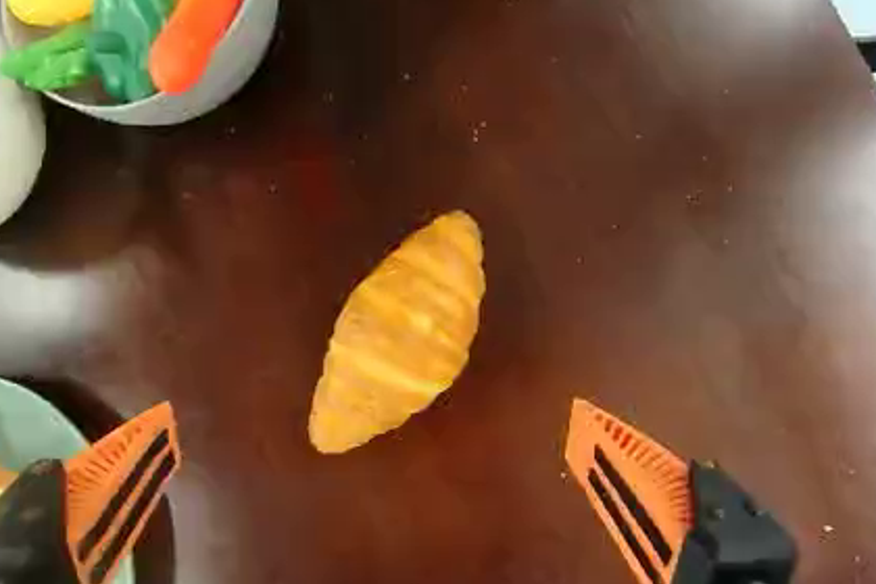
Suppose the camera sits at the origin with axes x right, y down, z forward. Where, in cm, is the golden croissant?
(1.5, 0.7, 24.1)

